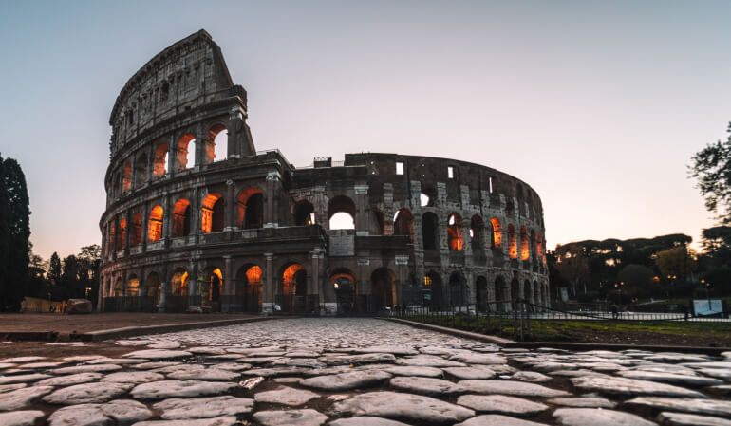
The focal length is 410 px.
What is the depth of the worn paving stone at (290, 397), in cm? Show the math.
Opposite edges: (255, 393), (311, 400)
Actual size ~ 30.6 cm
Size in pixels = sqrt((311 - 255)**2 + (400 - 393)**2) = 56 px
Distance = focal length * actual size / size in pixels = 410 * 30.6 / 56 = 224.0 cm
